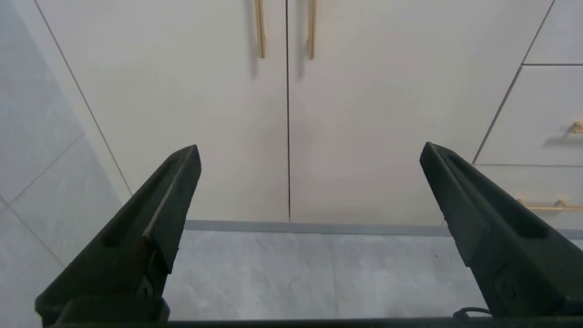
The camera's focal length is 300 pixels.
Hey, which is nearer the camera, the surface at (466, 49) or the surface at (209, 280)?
The surface at (466, 49)
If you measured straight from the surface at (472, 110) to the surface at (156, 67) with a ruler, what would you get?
58.3 cm
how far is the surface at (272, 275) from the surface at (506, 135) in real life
62.1 cm
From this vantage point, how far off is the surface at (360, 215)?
75.4 cm
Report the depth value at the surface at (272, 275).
77.7 cm
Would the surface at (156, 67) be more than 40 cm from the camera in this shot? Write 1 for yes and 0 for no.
1
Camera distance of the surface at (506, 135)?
58.7 cm
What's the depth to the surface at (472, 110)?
55.4 cm
